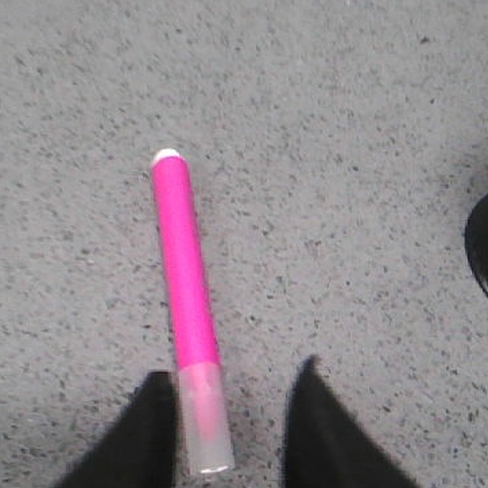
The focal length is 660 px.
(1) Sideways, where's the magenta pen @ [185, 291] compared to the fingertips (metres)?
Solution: 0.017 left
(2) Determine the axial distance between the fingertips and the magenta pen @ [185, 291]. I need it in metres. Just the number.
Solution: 0.130
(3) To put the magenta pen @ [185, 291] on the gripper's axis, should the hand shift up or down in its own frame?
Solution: down
